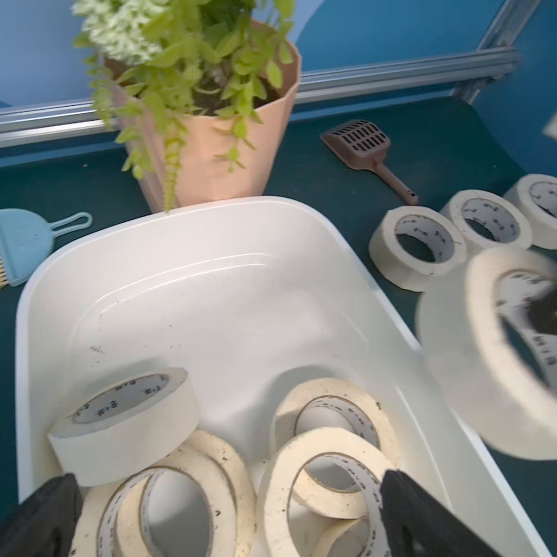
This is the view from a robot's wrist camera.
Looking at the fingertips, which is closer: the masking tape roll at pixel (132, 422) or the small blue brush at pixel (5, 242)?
the masking tape roll
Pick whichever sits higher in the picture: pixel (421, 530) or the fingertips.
the fingertips
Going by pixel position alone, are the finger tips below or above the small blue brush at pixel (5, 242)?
below
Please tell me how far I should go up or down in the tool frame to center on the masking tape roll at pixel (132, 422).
0.085 m down
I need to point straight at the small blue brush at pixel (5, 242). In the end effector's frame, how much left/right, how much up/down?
0.280 m left and 0.036 m down
